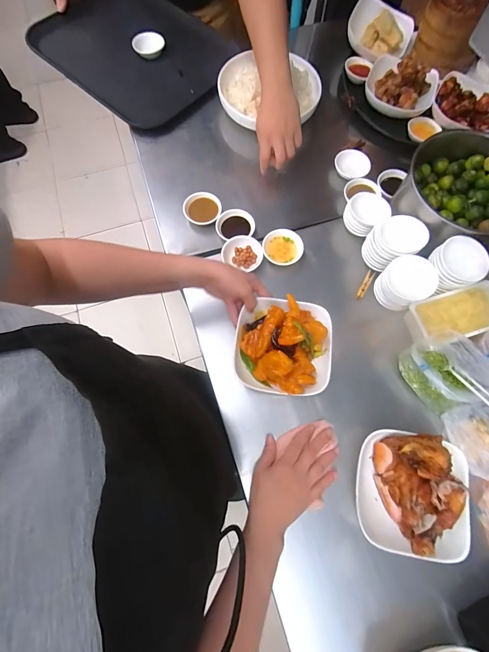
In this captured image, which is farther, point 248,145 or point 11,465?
point 248,145

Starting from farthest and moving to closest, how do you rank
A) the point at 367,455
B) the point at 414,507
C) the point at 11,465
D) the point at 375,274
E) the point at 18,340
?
the point at 375,274
the point at 367,455
the point at 414,507
the point at 18,340
the point at 11,465

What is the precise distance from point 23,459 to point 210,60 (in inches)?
37.54

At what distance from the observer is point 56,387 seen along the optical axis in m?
0.167

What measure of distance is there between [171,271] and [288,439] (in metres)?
0.301

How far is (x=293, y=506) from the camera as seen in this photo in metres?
0.393

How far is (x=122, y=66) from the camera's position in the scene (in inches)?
28.72

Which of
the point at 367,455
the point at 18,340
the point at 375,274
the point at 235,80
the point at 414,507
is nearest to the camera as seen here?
the point at 18,340

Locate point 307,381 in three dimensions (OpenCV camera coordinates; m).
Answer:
(0.091, 0.081, 0.433)

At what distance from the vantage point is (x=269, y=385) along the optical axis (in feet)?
1.461

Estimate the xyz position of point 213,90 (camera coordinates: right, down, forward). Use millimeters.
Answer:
(-71, -532, 672)

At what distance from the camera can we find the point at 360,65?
701 millimetres

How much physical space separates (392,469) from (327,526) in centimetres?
33.2

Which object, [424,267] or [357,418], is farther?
[357,418]

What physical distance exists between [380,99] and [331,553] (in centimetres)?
98.2

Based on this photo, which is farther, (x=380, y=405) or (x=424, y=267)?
(x=380, y=405)

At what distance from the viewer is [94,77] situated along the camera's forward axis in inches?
28.77

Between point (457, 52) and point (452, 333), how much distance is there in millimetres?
680

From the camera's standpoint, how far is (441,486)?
0.398 metres

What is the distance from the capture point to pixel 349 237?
0.574 m

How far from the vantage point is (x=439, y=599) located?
1.405 feet

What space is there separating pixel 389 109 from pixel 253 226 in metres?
0.445

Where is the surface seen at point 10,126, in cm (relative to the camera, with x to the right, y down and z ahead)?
(-133.2, -113.9, 169.5)
